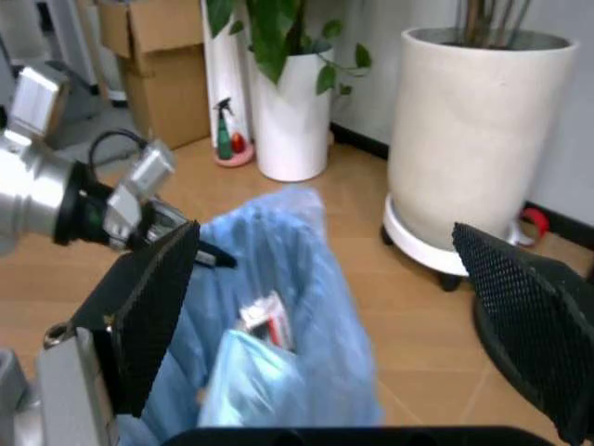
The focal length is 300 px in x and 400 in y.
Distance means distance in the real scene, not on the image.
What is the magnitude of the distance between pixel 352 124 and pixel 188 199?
893 mm

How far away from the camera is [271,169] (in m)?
1.39

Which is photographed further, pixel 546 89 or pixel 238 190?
pixel 238 190

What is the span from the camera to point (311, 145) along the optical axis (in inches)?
52.67

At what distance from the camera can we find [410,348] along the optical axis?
772 millimetres

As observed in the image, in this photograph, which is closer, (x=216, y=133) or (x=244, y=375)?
(x=244, y=375)

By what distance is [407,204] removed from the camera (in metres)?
0.88

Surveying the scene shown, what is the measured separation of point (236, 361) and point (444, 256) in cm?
75.7

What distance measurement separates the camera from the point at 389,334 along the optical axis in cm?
80.5

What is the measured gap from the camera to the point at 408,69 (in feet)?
2.61

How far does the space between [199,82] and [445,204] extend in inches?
53.14

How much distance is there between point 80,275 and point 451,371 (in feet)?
3.75

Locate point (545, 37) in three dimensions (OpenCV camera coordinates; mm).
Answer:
(680, -379, 808)

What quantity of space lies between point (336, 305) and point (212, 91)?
1.50m

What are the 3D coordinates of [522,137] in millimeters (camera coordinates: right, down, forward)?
(534, -153, 695)

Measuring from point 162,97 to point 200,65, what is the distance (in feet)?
0.76

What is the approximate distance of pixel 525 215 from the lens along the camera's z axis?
1.04m

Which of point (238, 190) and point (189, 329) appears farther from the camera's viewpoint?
point (238, 190)

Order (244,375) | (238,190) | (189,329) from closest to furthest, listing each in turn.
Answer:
1. (244,375)
2. (189,329)
3. (238,190)

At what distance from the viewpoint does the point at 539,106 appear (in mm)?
668

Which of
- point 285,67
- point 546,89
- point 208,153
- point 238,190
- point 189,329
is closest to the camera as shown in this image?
point 189,329

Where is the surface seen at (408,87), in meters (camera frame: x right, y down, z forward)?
(0.306, -0.274, 0.801)

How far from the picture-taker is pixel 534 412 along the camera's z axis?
0.65m
